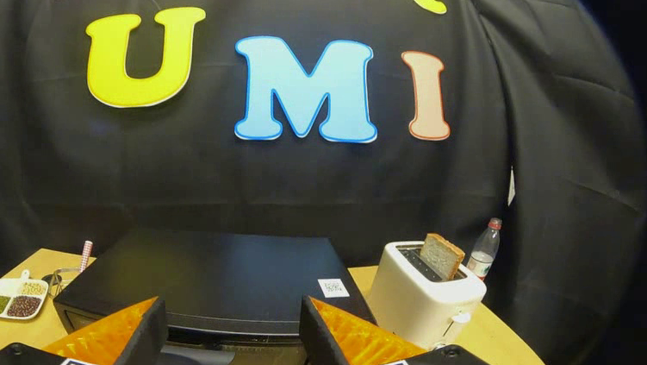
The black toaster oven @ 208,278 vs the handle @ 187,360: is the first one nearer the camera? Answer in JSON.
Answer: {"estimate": false}
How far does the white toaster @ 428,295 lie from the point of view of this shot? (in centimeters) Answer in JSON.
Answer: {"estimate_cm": 33.8}
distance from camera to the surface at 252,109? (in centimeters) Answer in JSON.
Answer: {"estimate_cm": 60.2}
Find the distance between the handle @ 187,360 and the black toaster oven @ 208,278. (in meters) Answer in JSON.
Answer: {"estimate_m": 0.122}
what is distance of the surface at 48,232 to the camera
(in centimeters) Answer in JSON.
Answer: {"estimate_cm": 46.4}
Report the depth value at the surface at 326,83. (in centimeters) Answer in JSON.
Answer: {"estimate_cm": 64.6}
